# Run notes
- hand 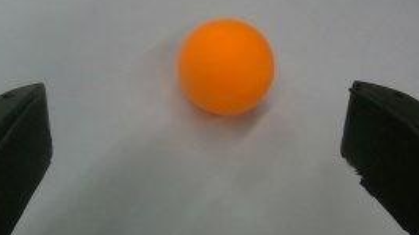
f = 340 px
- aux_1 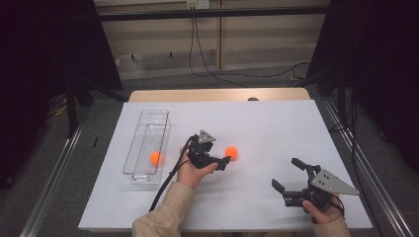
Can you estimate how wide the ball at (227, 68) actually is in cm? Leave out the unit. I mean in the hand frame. 3.8
